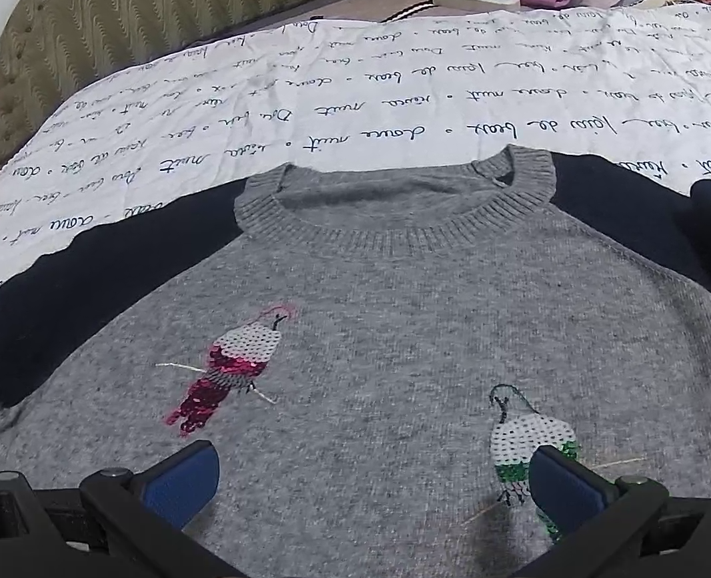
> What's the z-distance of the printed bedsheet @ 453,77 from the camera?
about 17.3 inches
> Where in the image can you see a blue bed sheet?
no blue bed sheet in view
